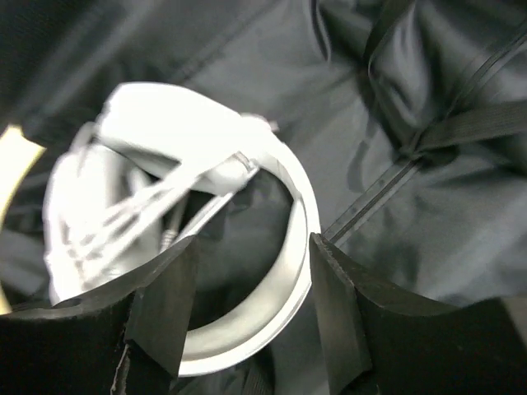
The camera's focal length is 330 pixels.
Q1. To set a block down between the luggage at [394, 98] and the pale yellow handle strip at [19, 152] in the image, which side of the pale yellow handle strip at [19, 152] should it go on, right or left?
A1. right

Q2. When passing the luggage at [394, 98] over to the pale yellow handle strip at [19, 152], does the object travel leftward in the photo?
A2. yes

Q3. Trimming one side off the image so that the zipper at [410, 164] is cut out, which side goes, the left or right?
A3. right

